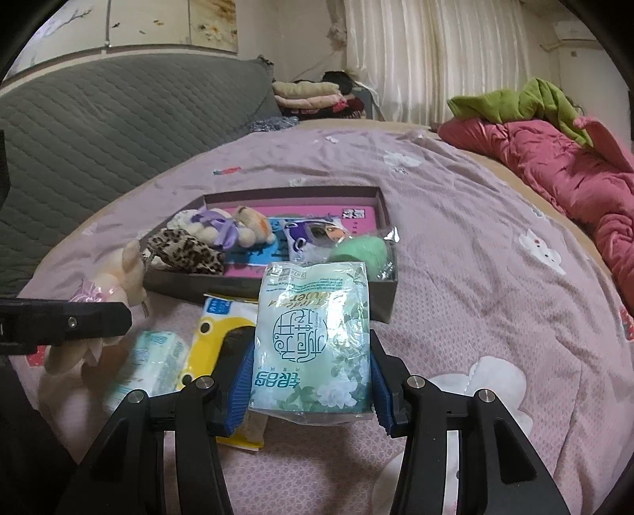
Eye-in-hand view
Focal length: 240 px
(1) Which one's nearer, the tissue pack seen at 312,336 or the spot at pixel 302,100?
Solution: tissue pack seen at 312,336
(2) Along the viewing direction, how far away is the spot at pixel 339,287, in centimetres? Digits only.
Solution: 11.6
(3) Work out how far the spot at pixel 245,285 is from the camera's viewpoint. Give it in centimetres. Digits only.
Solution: 18.0
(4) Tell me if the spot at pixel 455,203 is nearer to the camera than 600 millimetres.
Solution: yes
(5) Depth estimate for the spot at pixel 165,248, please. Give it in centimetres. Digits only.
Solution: 16.4
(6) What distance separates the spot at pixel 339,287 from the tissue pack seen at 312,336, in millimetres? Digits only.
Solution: 28
